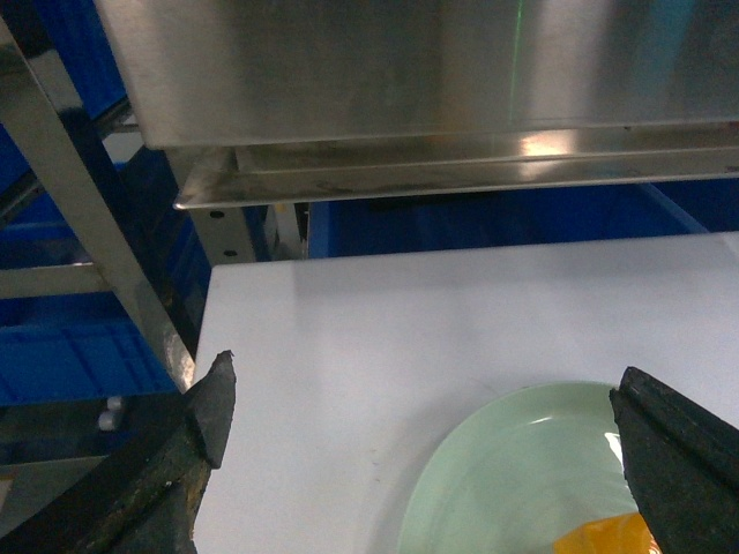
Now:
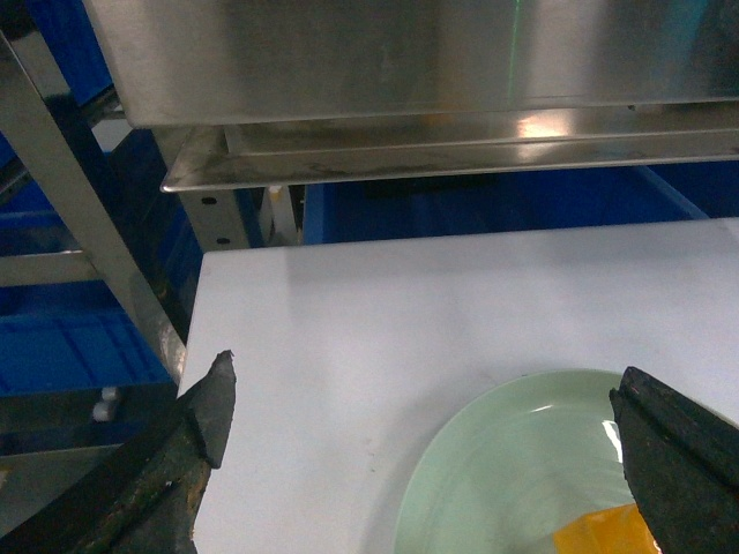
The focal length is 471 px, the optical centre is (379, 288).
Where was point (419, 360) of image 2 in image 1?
[423, 372]
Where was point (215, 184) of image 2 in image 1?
[226, 201]
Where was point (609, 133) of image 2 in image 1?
[607, 151]
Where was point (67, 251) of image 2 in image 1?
[78, 263]
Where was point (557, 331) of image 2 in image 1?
[557, 344]
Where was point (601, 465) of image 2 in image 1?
[602, 476]
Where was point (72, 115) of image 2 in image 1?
[84, 129]
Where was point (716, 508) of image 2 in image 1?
on the gripper
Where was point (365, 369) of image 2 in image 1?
[370, 381]
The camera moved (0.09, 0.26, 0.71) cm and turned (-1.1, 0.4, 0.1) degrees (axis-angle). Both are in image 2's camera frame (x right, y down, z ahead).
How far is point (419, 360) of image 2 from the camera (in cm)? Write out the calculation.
Match in image 1: (423, 372)
Lens distortion: small
With the camera's turn undone = (423, 372) rotated by (1.1, -0.4, -0.1) degrees = (420, 363)
Shift in y = 363 - 360 = 3 px, too small to triangulate
Depth: about 25.9 cm
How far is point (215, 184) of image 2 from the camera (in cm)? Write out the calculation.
Match in image 1: (226, 201)
Lens distortion: small
With the camera's turn undone = (226, 201) rotated by (1.1, -0.4, -0.1) degrees = (222, 192)
Shift in y = 192 - 184 = 8 px, too small to triangulate
Depth: about 23.4 cm
